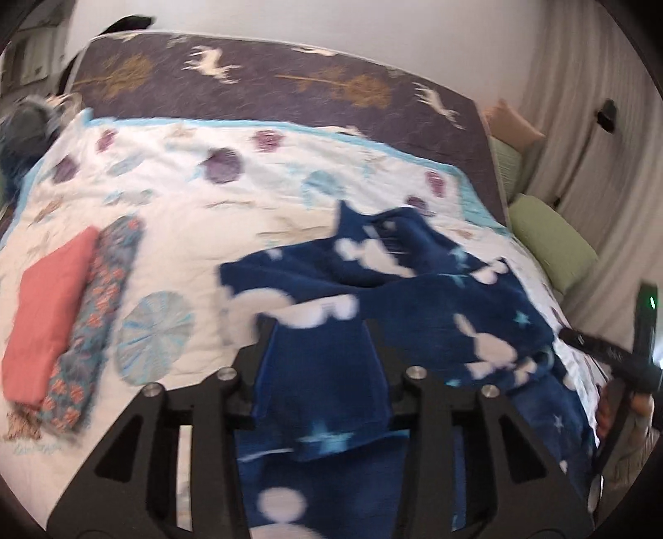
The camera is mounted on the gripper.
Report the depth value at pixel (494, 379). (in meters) 0.168 meters
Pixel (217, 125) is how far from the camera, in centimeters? 60.4 centimeters
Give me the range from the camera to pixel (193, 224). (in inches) 13.2 inches
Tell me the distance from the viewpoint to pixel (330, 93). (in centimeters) 75.6 centimeters
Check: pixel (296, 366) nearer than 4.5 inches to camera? No
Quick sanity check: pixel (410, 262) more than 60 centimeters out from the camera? No
